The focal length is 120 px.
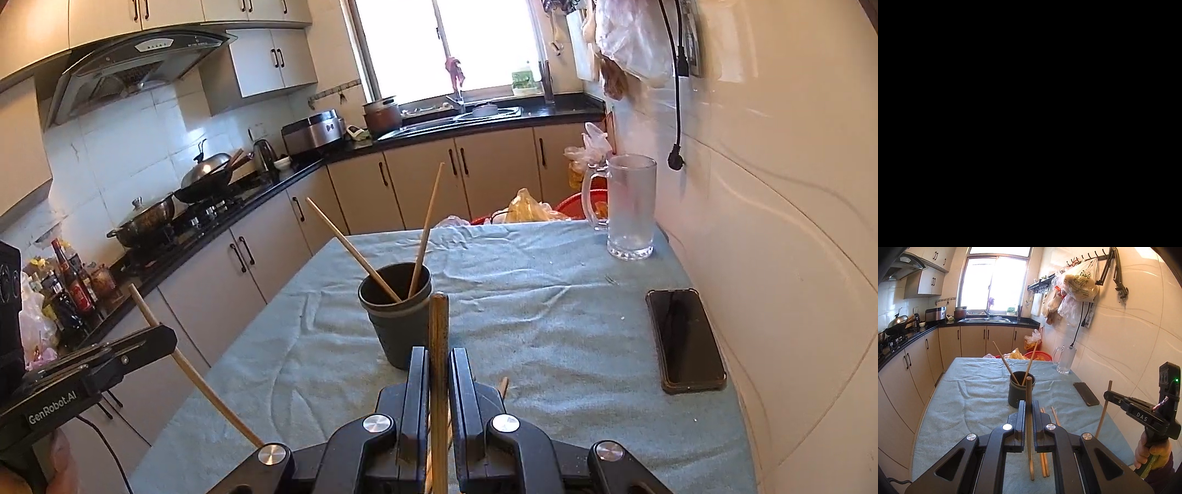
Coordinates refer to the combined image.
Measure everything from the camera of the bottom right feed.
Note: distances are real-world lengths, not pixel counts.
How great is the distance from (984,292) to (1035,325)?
114.6 cm

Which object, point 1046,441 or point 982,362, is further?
point 982,362

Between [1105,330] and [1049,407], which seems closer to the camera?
[1049,407]

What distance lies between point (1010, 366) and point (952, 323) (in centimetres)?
128.9

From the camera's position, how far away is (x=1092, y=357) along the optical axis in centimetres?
66.2

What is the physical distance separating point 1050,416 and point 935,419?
14.94 inches

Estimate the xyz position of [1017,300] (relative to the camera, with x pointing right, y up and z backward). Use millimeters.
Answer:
(-212, 1303, -1771)

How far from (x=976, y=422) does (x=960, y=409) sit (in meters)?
0.076

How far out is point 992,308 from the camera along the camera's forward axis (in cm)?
175.2

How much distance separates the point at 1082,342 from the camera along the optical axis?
0.742 meters

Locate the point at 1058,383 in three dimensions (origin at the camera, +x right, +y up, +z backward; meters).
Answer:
(0.138, -0.049, -0.547)

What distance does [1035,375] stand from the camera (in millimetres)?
577

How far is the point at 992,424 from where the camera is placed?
0.305 m

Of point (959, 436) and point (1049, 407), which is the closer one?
point (959, 436)

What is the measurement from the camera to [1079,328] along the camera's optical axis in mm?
764

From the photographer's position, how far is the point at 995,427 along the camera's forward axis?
0.300 m

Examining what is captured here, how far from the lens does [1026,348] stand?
55.45 inches
